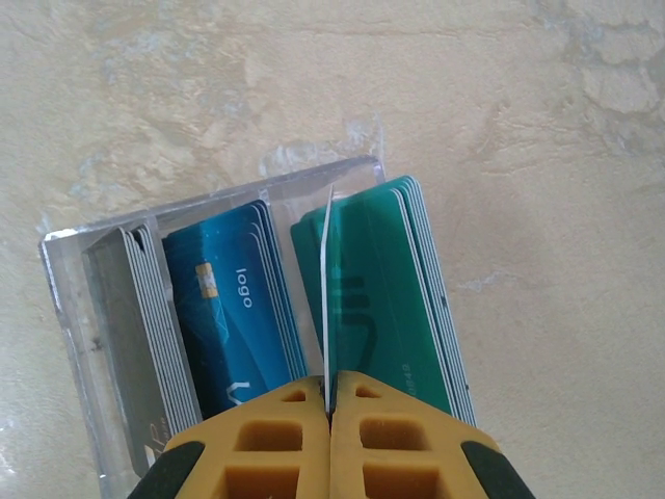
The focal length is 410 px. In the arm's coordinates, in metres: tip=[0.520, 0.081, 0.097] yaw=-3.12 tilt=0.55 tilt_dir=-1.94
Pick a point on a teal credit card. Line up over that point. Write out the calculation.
Teal credit card: pixel (377, 239)
Where the gripper would land: (313, 366)
Offset right in the picture ≈ 0.017 m
Offset up in the picture ≈ 0.037 m
Picture right, in the arm's axes = (cos(yaw), sin(yaw)) = (cos(-3.12), sin(-3.12)) = (-1.000, -0.022)
Picture up, in the arm's axes = (-sin(yaw), cos(yaw)) = (0.022, -1.000)
Move = offset right × picture right + offset up × picture up = 0.017 × (-1.000, -0.022) + 0.037 × (0.022, -1.000) = (-0.016, -0.037) m
Goal = tip + move = (0.520, 0.081) + (-0.016, -0.037) = (0.504, 0.044) m
Length of the move = √((-0.016)² + (-0.037)²) = 0.040 m
Lined up already (within 0.02 m)? 0.040 ≥ 0.02, so no
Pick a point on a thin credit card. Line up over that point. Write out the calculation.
Thin credit card: pixel (227, 276)
Where the gripper would land: (313, 366)
Offset right in the picture ≈ -0.024 m
Offset up in the picture ≈ 0.027 m
Picture right, in the arm's axes = (cos(yaw), sin(yaw)) = (cos(-3.12), sin(-3.12)) = (-1.000, -0.022)
Picture up, in the arm's axes = (-sin(yaw), cos(yaw)) = (0.022, -1.000)
Move = offset right × picture right + offset up × picture up = -0.024 × (-1.000, -0.022) + 0.027 × (0.022, -1.000) = (0.025, -0.026) m
Goal = tip + move = (0.520, 0.081) + (0.025, -0.026) = (0.545, 0.055) m
Length of the move = √(0.025² + (-0.026)²) = 0.036 m
Lined up already (within 0.02 m)? 0.036 ≥ 0.02, so no
